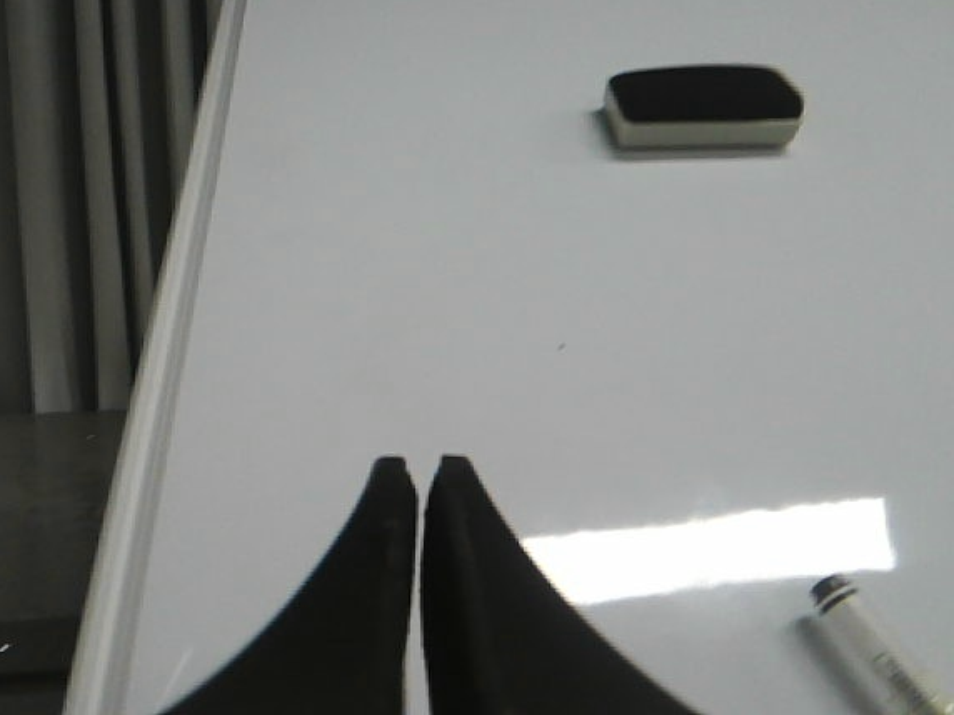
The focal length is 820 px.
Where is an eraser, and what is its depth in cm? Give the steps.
Location: (702, 109)
Endpoints: (602, 110), (802, 107)
Span in pixels = sqrt((802 - 602)**2 + (110 - 107)**2) = 200 px
Physical span ~ 11.8 cm
Depth = focal length * physical span / span in pixels = 820 * 11.8 / 200 = 48.4 cm
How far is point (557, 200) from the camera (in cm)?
46.7
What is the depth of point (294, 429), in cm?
35.2
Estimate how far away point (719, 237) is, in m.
0.451
